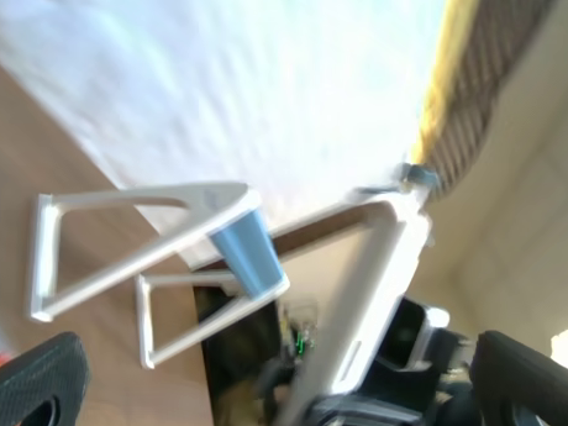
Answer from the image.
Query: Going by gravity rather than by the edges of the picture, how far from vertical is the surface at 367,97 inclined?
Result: 4°
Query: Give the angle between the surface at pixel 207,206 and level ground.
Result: 86°
